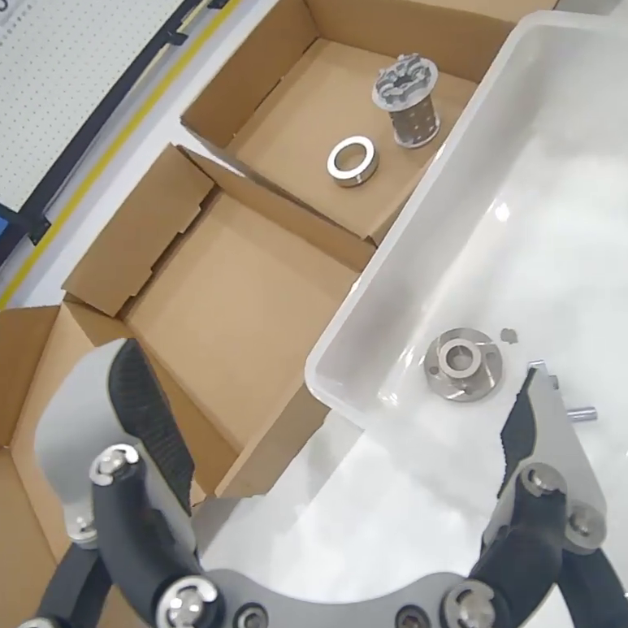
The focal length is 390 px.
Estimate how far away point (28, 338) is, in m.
0.418
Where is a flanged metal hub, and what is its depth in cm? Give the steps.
Location: (460, 361)
Edges: (425, 373), (502, 357)
Size in the image = sqrt((502 - 425)^2 + (373 - 357)^2) = 79 px
True size ≈ 5.6 cm
Distance = focal length * true size / size in the image = 390 * 5.6 / 79 = 27.6 cm
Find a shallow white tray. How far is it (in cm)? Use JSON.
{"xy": [421, 197], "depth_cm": 25.0}
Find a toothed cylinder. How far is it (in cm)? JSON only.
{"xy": [410, 110], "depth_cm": 33.5}
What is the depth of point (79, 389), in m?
0.093
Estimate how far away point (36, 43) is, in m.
1.380
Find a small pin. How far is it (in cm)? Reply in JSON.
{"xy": [583, 413], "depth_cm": 25.1}
